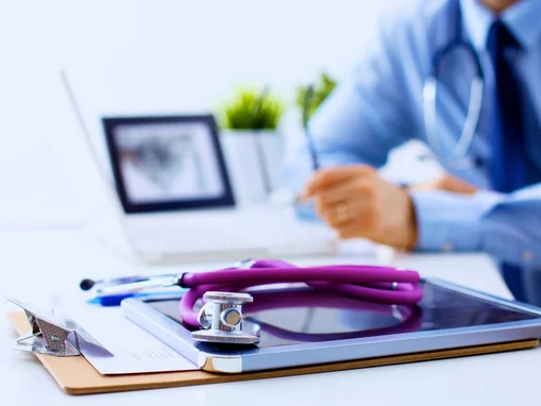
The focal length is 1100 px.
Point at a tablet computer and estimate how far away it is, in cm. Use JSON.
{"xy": [349, 326], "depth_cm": 62.9}
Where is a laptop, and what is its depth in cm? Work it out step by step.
Location: (191, 196)
Edge pixels: (62, 79), (332, 253)
Size in pixels = sqrt((332 - 62)^2 + (253 - 79)^2) = 321 px
Physical size: about 36.6 cm
Distance from the camera = focal length * physical size / size in pixels = 1100 * 36.6 / 321 = 125.4 cm
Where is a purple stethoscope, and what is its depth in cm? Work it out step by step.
Location: (275, 272)
Edge pixels: (84, 288), (419, 285)
Size in pixels = sqrt((419 - 84)^2 + (288 - 285)^2) = 335 px
Physical size: about 19.7 cm
Distance from the camera = focal length * physical size / size in pixels = 1100 * 19.7 / 335 = 64.7 cm
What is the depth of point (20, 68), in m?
1.482
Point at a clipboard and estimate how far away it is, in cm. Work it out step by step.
Location: (94, 381)
Edge pixels: (51, 372), (536, 342)
Size in pixels = sqrt((536 - 51)^2 + (372 - 342)^2) = 486 px
Physical size: about 24.3 cm
Distance from the camera = focal length * physical size / size in pixels = 1100 * 24.3 / 486 = 55.0 cm
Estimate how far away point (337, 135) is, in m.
1.480
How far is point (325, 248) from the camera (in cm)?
104.5
